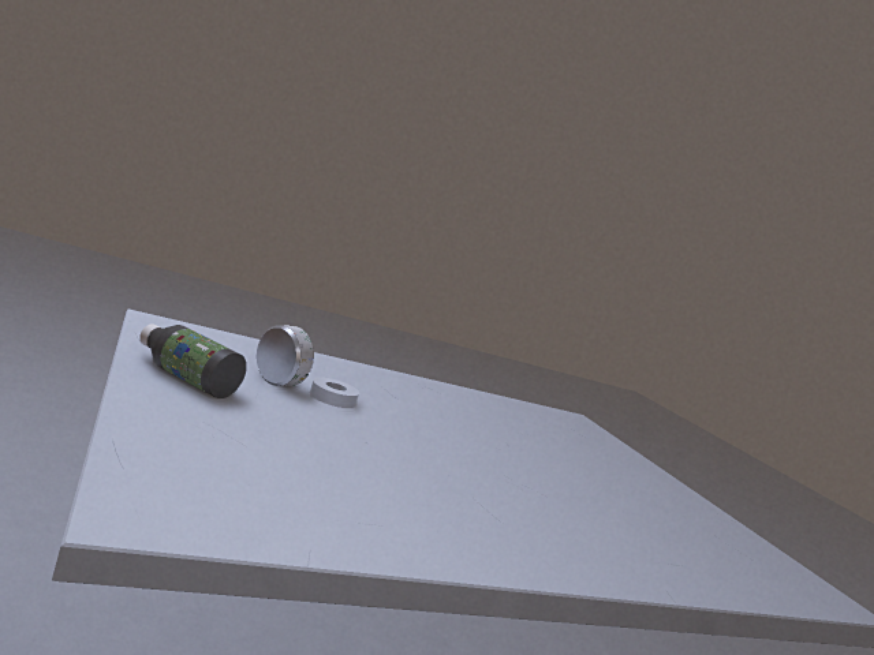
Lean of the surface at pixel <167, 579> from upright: 0 degrees
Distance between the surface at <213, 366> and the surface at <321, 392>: 0.185 m
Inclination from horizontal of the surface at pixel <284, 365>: 90 degrees
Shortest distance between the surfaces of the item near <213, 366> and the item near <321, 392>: 0.126 m
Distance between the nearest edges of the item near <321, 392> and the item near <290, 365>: 0.014 m
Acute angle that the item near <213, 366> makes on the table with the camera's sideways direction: 27 degrees
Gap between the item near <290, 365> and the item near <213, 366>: 0.083 m
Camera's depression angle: 8 degrees
